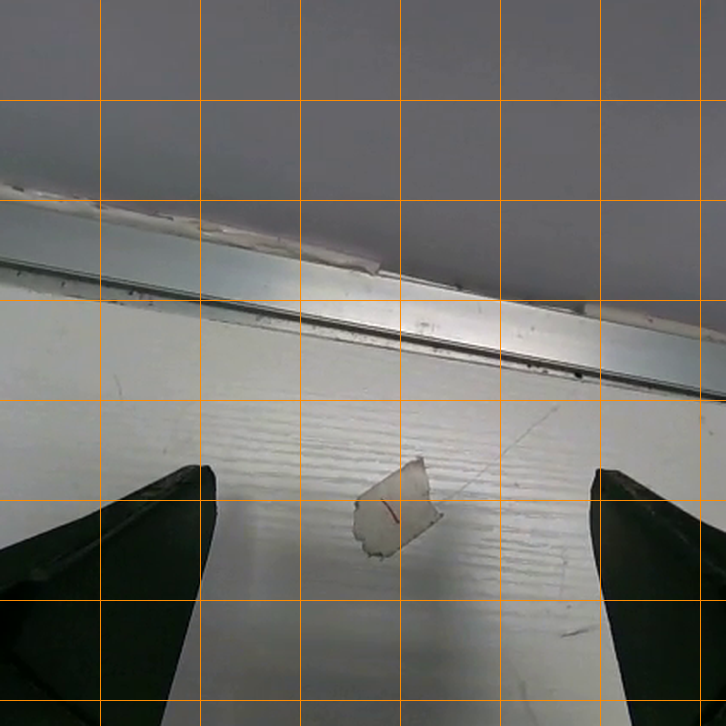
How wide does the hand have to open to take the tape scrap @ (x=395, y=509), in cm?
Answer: ~2.8 cm.
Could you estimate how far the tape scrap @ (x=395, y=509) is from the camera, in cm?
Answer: ~21.0 cm.
